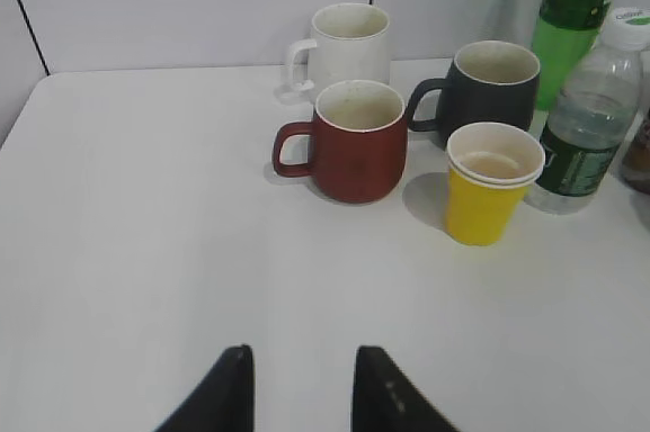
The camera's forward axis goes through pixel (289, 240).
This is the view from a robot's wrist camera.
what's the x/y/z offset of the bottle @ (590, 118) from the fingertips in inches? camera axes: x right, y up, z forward 9.0, 5.1, 12.1
